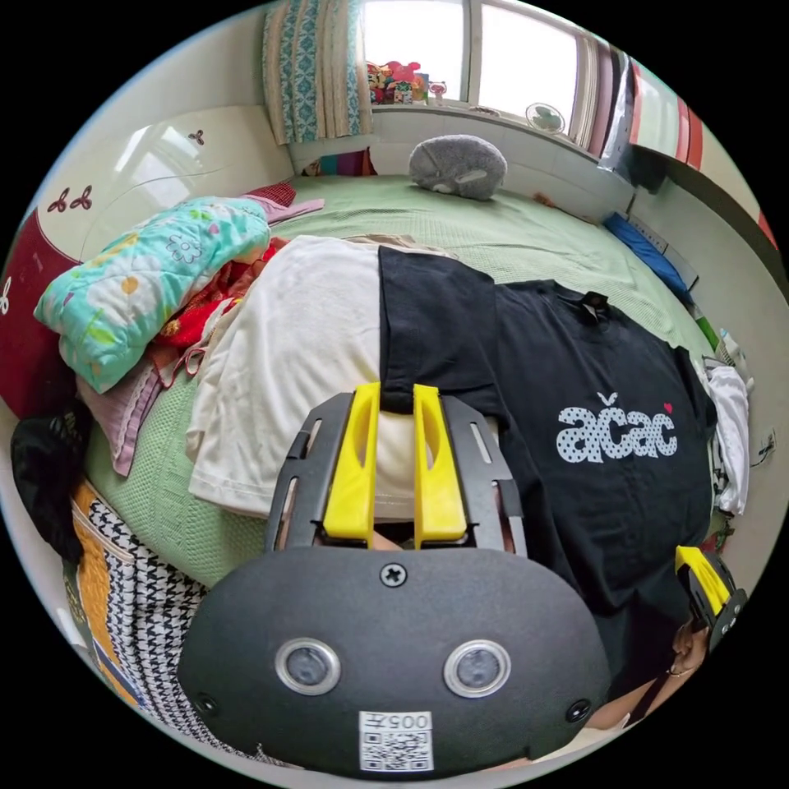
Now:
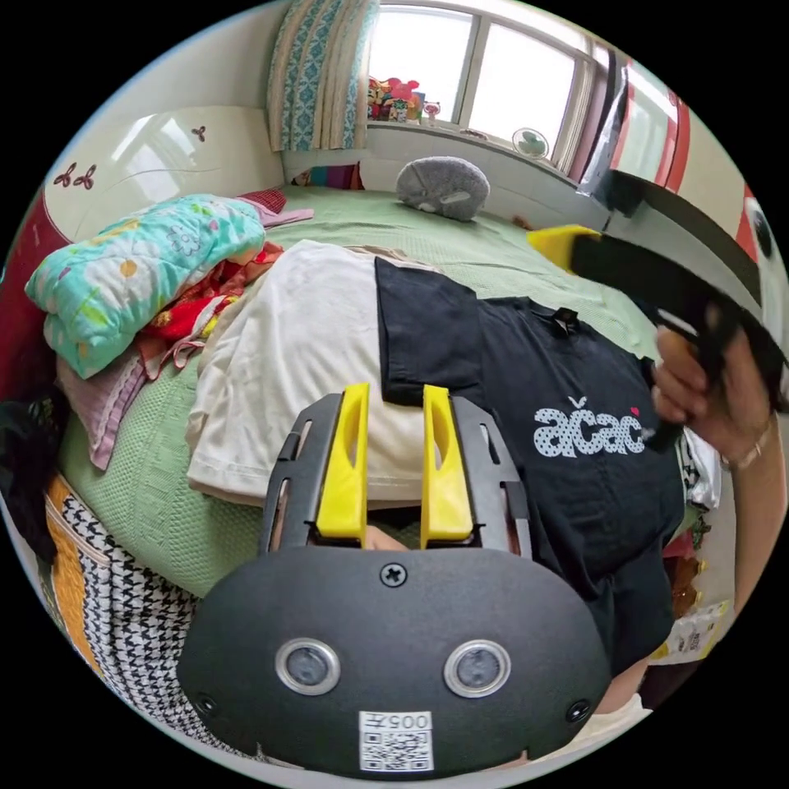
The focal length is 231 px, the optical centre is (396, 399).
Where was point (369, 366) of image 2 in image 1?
[365, 373]
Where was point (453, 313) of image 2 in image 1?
[466, 303]
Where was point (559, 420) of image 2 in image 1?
[586, 420]
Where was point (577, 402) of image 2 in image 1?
[607, 399]
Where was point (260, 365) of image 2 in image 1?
[249, 379]
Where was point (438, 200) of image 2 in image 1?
[453, 180]
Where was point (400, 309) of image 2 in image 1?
[406, 302]
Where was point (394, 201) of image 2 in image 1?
[408, 184]
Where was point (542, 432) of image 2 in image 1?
[566, 435]
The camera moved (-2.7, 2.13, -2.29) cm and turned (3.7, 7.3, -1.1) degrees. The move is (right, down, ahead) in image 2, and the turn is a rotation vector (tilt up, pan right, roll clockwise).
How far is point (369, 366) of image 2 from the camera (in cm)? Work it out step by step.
Same point in image 1: (365, 373)
Lens distortion: small
With the camera's turn undone = (365, 373) rotated by (-3.7, -7.3, 1.1) degrees = (335, 387)
Disparity in x = 335 - 369 = -34 px
Pixels from centre = 335 - 396 = -61 px
Depth = (focal length * move right - pixels from centre * move ahead) / disparity = (231 * (-2.7) - (-61) * (-2.29)) / (-34) = (-623.7 - 139.69) / (-34) = -763.39 / (-34) = 22.5 cm
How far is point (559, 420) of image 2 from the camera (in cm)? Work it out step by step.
Same point in image 1: (586, 420)
Lens distortion: too large to triangulate
Estimated depth ~ 33.7 cm
